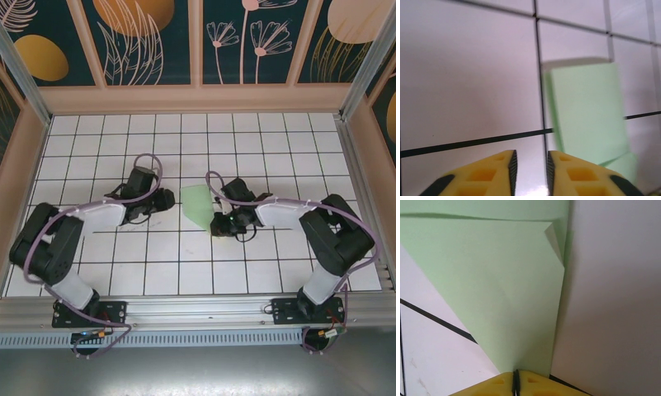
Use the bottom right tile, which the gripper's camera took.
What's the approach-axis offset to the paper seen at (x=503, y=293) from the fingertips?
About 9 mm.

